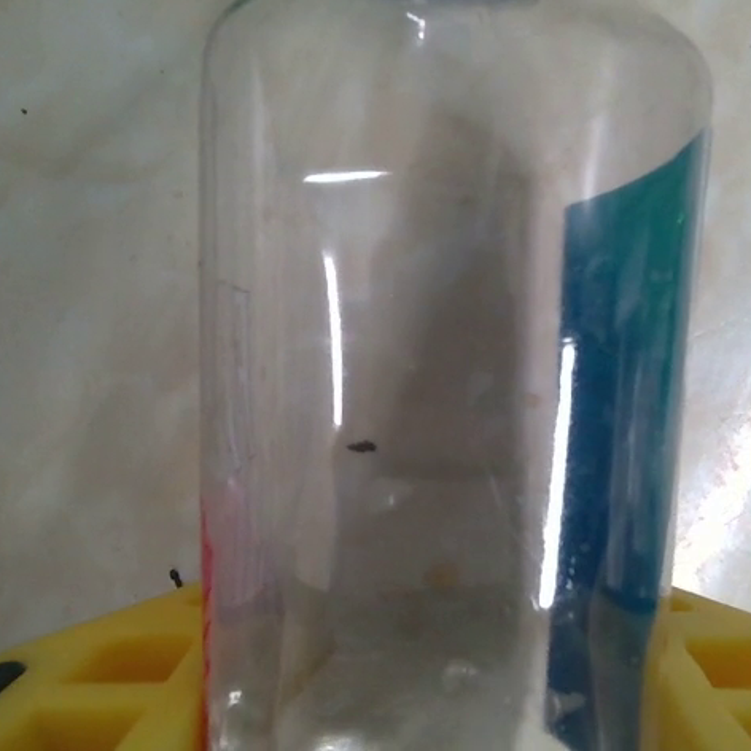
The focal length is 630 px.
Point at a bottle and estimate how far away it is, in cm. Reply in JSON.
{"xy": [455, 174], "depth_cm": 11.0}
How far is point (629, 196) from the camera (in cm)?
11.2
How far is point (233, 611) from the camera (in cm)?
7.6
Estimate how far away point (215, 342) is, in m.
0.109
